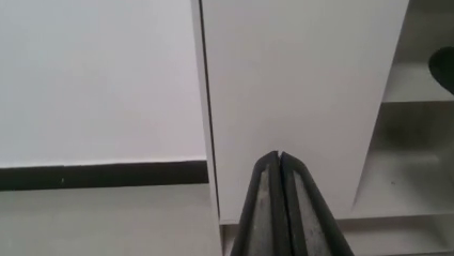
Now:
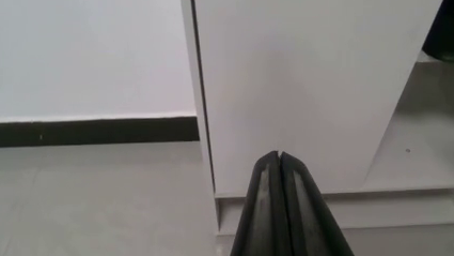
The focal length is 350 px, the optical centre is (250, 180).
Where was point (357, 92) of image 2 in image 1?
[339, 126]
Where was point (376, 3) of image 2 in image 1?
[347, 54]
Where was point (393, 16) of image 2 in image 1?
[362, 63]
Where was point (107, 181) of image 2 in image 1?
[120, 219]
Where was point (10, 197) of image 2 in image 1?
[30, 233]
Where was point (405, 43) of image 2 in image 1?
[374, 84]
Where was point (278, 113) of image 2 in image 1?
[274, 144]
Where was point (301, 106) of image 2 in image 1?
[294, 138]
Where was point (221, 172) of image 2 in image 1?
[226, 200]
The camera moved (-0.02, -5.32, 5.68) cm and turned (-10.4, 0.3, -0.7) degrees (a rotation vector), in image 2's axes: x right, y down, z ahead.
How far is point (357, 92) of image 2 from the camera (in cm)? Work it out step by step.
Same point in image 1: (339, 126)
Lens distortion: small
With the camera's turn undone = (339, 126) rotated by (10.4, -0.3, 0.7) degrees = (342, 60)
Shift in y = 60 - 92 = -32 px
Pixels from centre = 60 - 180 = -120 px
Depth = (focal length * move down - pixels from centre * move ahead) / shift = (350 * (-5.32) - (-120) * 5.68) / (-32) = (-1862 - (-681.6)) / (-32) = -1180.4 / (-32) = 36.9 cm
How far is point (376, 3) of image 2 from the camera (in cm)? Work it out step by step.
Same point in image 1: (347, 54)
Lens distortion: small
With the camera's turn undone = (347, 54) rotated by (10.4, -0.3, 0.7) degrees = (356, -22)
Shift in y = -22 - 3 = -25 px
Pixels from centre = -22 - 180 = -202 px
Depth = (focal length * move down - pixels from centre * move ahead) / shift = (350 * (-5.32) - (-202) * 5.68) / (-25) = (-1862 - (-1147.36)) / (-25) = -714.64 / (-25) = 28.6 cm
